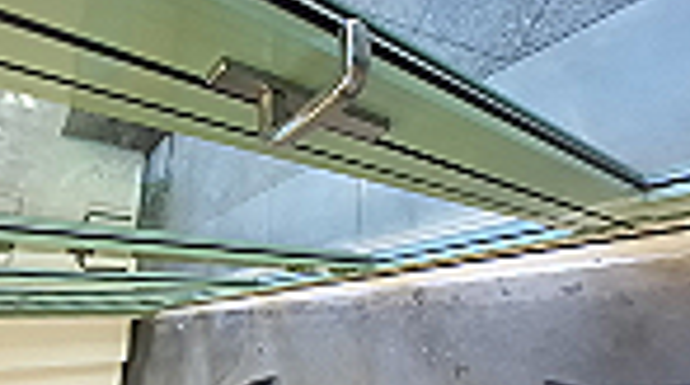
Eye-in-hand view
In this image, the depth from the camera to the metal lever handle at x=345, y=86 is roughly 11.0 inches.
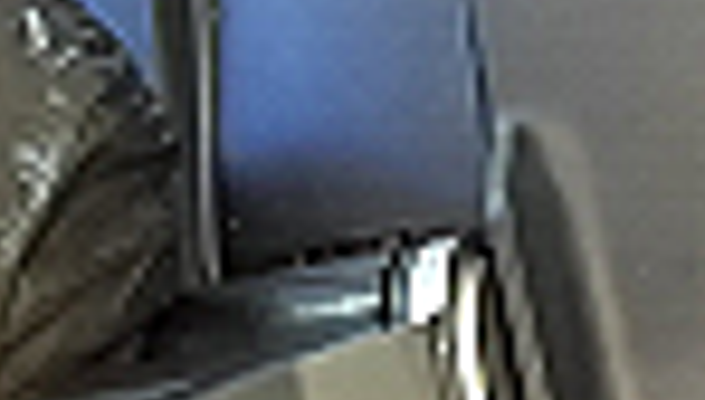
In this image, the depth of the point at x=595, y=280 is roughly 15.1 inches.
